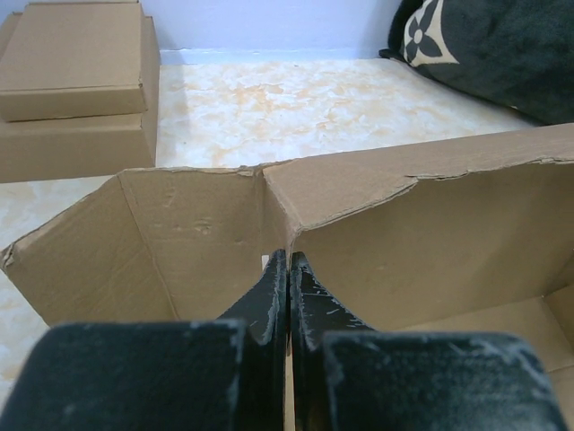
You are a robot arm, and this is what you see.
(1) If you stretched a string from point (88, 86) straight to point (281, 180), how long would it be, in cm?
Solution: 28.2 centimetres
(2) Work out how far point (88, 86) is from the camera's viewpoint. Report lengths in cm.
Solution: 33.2 centimetres
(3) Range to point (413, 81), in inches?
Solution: 22.6 inches
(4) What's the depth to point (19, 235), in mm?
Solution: 329 millimetres
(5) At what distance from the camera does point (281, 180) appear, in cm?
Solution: 15.4 centimetres
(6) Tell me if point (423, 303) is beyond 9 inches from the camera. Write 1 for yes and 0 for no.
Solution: 1
